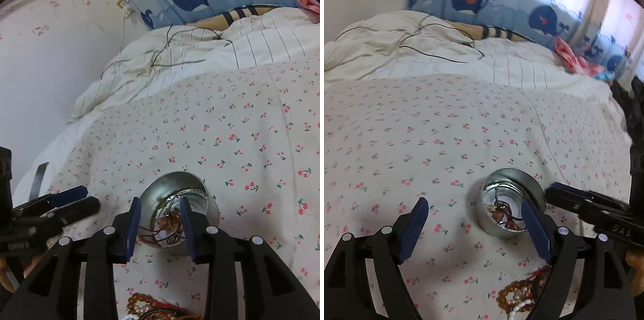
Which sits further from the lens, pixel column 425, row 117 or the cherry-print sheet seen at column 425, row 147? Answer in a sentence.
That would be pixel column 425, row 117.
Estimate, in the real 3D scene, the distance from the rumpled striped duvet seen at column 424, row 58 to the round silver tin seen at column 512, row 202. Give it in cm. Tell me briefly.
Around 54.9 cm.
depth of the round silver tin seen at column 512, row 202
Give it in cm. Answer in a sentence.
I'd say 23.3 cm.
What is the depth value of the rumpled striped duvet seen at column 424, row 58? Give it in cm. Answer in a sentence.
It's 43.7 cm away.
